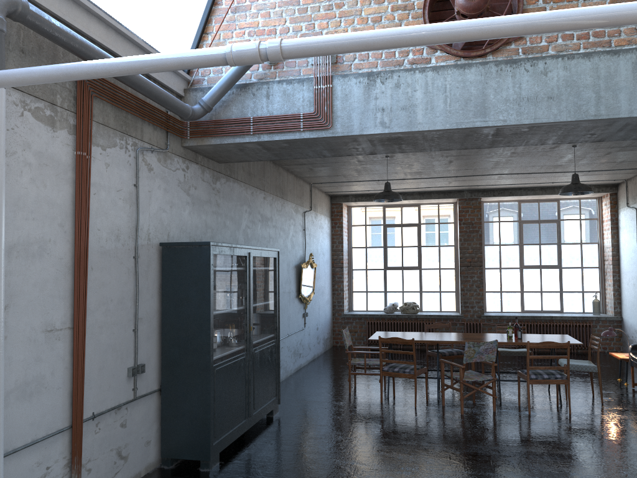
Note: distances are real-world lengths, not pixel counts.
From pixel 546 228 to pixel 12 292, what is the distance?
506 inches

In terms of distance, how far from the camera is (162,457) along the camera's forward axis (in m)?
5.62

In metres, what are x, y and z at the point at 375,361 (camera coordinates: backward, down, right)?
(-9.13, 2.03, 0.94)

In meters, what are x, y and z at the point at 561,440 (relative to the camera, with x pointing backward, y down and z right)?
(-6.37, 2.32, 2.81)

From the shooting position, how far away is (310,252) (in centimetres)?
1210

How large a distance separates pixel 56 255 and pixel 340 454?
3581 mm

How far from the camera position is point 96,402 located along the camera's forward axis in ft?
15.4

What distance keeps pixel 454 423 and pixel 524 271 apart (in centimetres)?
790

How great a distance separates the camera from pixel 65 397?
171 inches

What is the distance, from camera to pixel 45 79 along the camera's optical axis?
3.03 m

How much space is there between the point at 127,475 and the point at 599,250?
40.3 feet

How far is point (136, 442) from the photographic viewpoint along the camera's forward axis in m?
5.30

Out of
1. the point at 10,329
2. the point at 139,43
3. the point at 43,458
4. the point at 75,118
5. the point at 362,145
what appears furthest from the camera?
the point at 362,145

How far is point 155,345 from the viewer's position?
5681 mm

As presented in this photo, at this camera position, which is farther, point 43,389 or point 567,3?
point 567,3

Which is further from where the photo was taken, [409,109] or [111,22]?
[409,109]

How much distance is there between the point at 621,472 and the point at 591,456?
467 mm

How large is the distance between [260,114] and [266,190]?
10.5 ft

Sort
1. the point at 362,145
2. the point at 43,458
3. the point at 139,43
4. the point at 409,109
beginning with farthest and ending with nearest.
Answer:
the point at 362,145, the point at 409,109, the point at 139,43, the point at 43,458

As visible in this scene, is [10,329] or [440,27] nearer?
[440,27]

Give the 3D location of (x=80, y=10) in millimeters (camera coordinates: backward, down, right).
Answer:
(-4571, -1889, -1971)

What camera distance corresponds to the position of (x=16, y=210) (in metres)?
3.88

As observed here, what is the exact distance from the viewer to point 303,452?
603 centimetres
